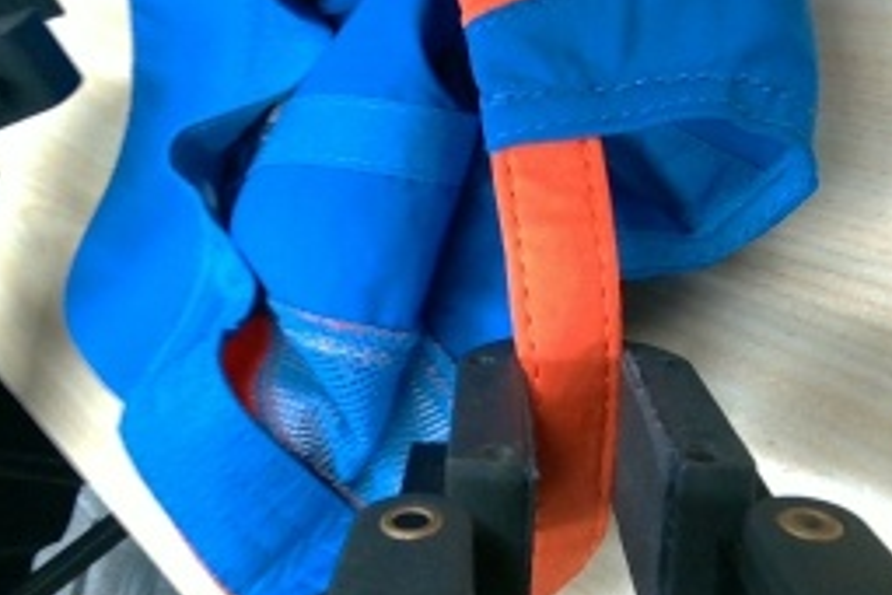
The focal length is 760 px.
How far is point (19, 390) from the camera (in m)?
0.313
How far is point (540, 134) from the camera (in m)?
0.088
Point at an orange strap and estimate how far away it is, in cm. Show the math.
Location: (547, 173)
Edge pixels: (527, 375), (617, 366)
Apparent size = sqrt((617 - 527)^2 + (375 - 366)^2) = 90 px
Real size ≈ 1.1 cm
Distance = focal length * real size / apparent size = 760 * 1.1 / 90 = 9.3 cm
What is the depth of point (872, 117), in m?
0.121
